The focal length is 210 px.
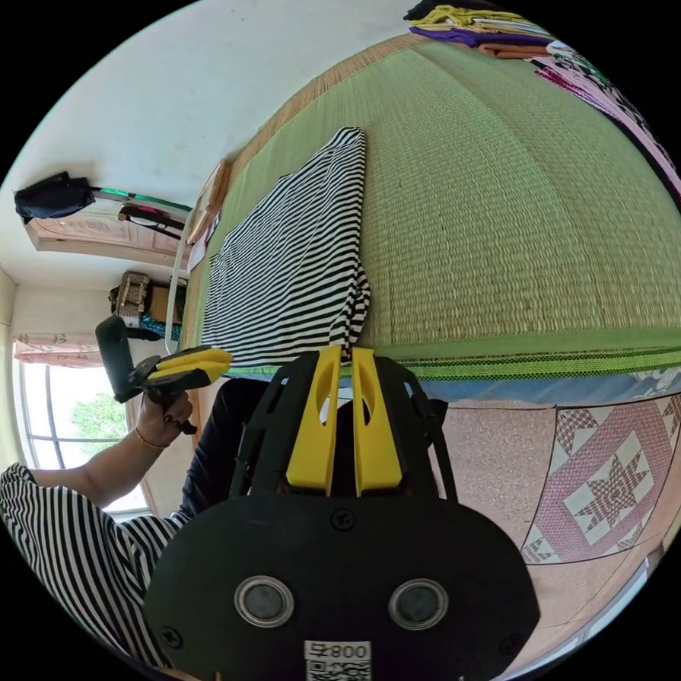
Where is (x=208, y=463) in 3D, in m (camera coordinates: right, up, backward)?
(-0.366, -0.328, -0.463)

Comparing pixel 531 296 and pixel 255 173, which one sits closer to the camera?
pixel 531 296

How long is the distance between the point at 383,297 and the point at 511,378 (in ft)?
0.498

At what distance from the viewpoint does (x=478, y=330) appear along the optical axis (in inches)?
6.36

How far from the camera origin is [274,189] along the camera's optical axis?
0.443 meters

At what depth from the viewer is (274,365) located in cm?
35.2

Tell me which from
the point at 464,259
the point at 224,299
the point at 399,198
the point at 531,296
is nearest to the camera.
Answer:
the point at 531,296

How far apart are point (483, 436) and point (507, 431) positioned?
0.093m

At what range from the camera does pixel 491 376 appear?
0.499 feet

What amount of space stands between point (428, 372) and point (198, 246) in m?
1.287

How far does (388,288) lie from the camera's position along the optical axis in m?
0.229

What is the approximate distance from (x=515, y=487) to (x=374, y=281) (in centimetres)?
87.4

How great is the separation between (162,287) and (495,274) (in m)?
3.438

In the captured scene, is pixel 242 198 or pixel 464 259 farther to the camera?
pixel 242 198

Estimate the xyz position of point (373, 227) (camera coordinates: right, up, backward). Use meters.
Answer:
(0.042, 0.144, -0.252)

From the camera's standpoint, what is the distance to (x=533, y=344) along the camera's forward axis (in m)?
0.127

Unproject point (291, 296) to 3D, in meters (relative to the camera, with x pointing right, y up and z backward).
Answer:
(-0.080, 0.071, -0.337)

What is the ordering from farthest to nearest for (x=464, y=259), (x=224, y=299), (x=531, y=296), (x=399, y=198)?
1. (x=224, y=299)
2. (x=399, y=198)
3. (x=464, y=259)
4. (x=531, y=296)

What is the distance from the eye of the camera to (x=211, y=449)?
0.487m

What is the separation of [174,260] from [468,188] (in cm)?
282.8

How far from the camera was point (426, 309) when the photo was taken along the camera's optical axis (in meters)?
0.198

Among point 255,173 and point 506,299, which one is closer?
point 506,299

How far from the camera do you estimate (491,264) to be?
0.157m
